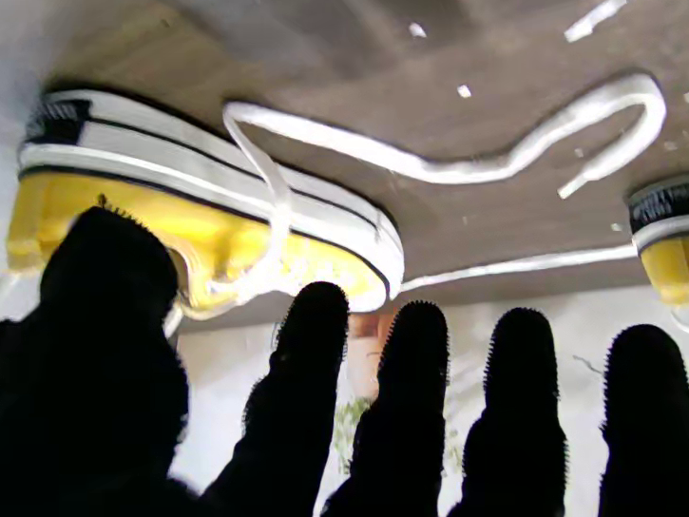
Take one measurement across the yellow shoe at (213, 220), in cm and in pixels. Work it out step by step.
Actual span: about 19.8 cm
Edges: (20, 172), (403, 267)
Apparent span = sqrt((403 - 20)^2 + (267 - 172)^2) = 395 px
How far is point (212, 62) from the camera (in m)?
0.18
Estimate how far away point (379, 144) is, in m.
0.24
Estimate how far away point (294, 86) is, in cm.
19.5
